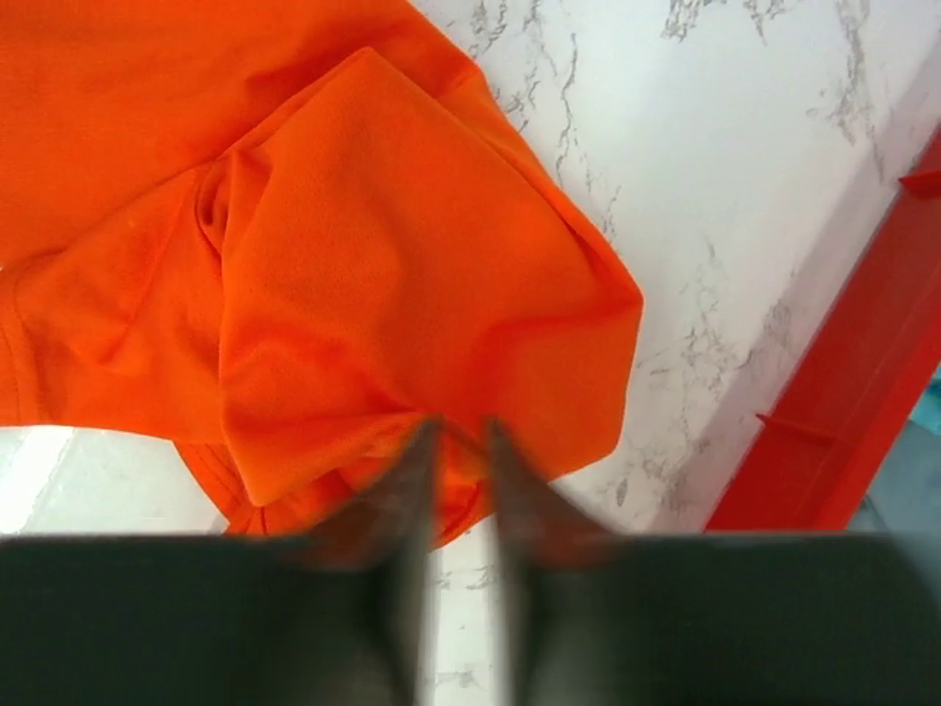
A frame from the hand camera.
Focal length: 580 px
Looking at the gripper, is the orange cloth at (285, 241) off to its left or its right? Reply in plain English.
It's left for the orange cloth at (285, 241).
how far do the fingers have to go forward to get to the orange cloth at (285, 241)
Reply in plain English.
The orange cloth at (285, 241) is 2.7 inches ahead.
